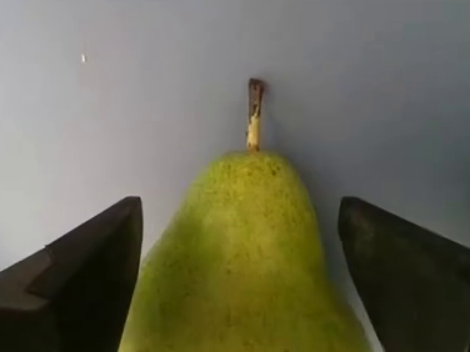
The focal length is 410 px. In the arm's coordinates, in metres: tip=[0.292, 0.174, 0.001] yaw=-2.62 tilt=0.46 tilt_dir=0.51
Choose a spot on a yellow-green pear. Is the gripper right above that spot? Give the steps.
Yellow-green pear: at (248, 259)
Where the gripper would land: (243, 220)
Offset right in the picture ≈ 0.010 m
Offset up in the picture ≈ 0.003 m
Picture right, in the arm's axes = (cos(yaw), sin(yaw)) = (cos(-2.62), sin(-2.62)) = (-0.867, -0.498)
Picture up, in the arm's axes = (-sin(yaw), cos(yaw)) = (0.498, -0.867)
Move = offset right * picture right + offset up * picture up = 0.010 * (-0.867, -0.498) + 0.003 * (0.498, -0.867) = (-0.007, -0.008) m
Goal = tip + move = (0.292, 0.174) + (-0.007, -0.008) = (0.285, 0.166) m
Length of the move = sqrt((-0.007)^2 + (-0.008)^2) = 0.011 m
Lined up (within 0.02 m)? 0.011 < 0.02, so yes
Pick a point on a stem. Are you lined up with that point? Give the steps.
Stem: at (254, 109)
Where the gripper would land: (243, 220)
Offset right in the picture ≈ -0.001 m
Offset up in the picture ≈ 0.028 m
Picture right, in the arm's axes = (cos(yaw), sin(yaw)) = (cos(-2.62), sin(-2.62)) = (-0.867, -0.498)
Picture up, in the arm's axes = (-sin(yaw), cos(yaw)) = (0.498, -0.867)
Move = offset right * picture right + offset up * picture up = -0.001 * (-0.867, -0.498) + 0.028 * (0.498, -0.867) = (0.015, -0.024) m
Goal = tip + move = (0.292, 0.174) + (0.015, -0.024) = (0.307, 0.150) m
Length of the move = sqrt(0.015^2 + (-0.024)^2) = 0.028 m
Lined up (within 0.02 m)? 0.028 >= 0.02, so no
